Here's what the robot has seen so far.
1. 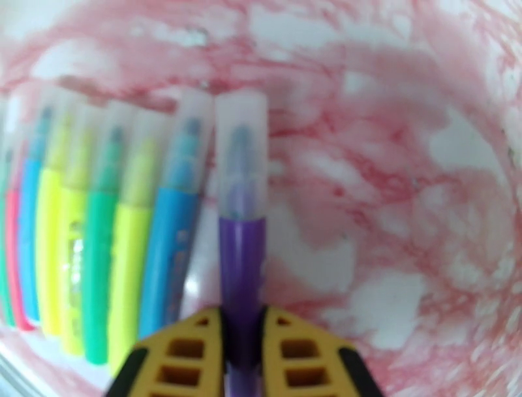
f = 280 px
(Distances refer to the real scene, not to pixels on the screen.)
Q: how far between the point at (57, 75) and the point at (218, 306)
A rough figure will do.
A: Approx. 5 inches.
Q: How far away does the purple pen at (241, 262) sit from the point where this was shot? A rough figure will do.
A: Approx. 3 inches.
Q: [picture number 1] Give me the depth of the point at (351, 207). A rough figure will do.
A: Approx. 4 inches.
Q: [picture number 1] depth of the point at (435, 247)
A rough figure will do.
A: Approx. 4 inches.
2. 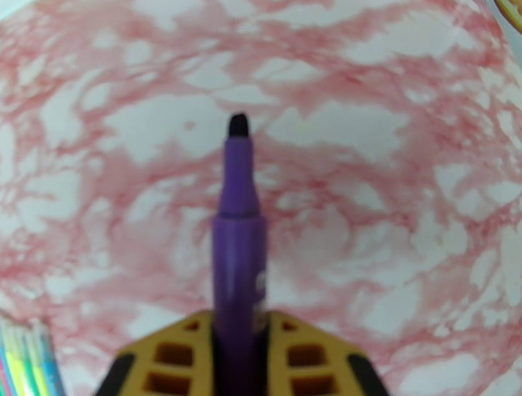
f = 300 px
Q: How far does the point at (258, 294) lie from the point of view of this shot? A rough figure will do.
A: Approx. 3 inches.
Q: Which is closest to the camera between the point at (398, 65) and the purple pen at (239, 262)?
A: The purple pen at (239, 262).
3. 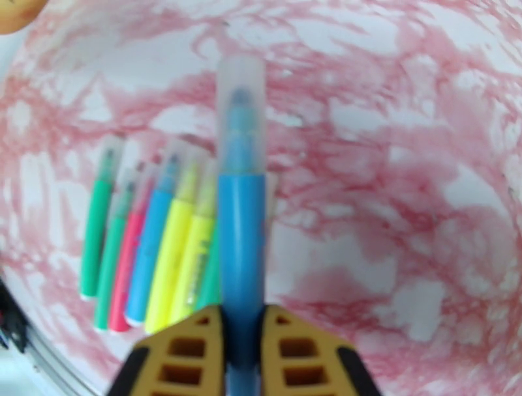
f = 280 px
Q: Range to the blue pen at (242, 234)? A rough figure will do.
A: Approx. 3 inches.
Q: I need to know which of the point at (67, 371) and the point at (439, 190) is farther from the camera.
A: The point at (67, 371).
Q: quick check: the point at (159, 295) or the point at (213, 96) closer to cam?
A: The point at (159, 295).
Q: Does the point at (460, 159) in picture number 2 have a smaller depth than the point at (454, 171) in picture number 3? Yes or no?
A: No.
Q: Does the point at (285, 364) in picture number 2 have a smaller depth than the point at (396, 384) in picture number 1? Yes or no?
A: Yes.
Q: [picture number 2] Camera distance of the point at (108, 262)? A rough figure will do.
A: Approx. 8 inches.
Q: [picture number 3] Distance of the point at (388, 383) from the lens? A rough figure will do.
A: Approx. 5 inches.
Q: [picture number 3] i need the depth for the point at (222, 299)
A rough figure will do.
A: Approx. 3 inches.
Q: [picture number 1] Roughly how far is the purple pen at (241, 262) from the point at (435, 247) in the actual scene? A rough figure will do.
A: Approx. 4 inches.
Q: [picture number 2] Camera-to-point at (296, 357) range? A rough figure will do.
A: Approx. 3 inches.
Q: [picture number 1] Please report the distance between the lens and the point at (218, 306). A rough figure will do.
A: Approx. 3 inches.
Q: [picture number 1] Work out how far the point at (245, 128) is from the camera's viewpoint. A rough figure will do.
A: Approx. 3 inches.
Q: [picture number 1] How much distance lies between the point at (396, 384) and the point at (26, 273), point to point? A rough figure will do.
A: Approx. 8 inches.
